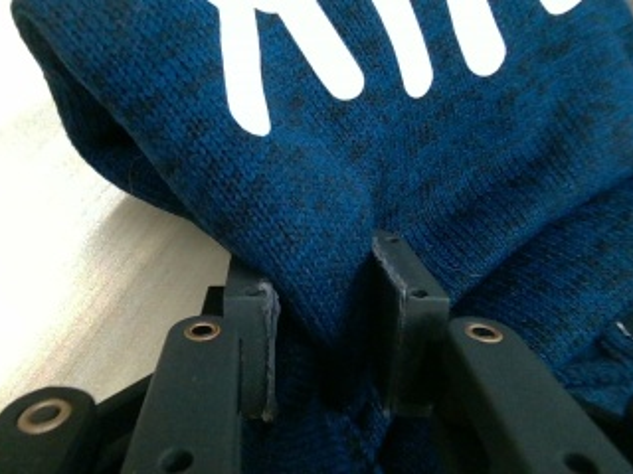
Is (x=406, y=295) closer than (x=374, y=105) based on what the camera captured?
Yes

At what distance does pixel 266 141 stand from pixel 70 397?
0.177ft

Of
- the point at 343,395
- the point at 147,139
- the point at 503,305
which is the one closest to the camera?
the point at 147,139

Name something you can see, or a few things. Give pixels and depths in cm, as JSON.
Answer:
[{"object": "knit", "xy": [325, 297], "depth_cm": 8.7}]

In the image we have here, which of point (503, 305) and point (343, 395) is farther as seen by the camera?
point (503, 305)

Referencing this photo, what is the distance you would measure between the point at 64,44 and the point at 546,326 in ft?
0.384

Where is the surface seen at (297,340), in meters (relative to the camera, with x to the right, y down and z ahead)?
(-0.004, 0.022, 0.093)

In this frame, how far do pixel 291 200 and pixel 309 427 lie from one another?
0.047 metres

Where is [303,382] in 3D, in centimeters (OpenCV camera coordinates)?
(-0.3, 3.1, 9.1)

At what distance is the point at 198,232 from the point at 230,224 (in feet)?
0.153

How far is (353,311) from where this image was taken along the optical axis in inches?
3.63

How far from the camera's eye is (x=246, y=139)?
0.079 m

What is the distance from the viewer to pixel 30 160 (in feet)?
0.357

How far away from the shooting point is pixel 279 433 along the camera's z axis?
0.288 ft

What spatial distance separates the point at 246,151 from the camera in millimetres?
79

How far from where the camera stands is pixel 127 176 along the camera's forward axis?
0.289 ft

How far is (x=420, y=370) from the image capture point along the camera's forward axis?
81 millimetres

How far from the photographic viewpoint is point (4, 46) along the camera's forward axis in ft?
0.374
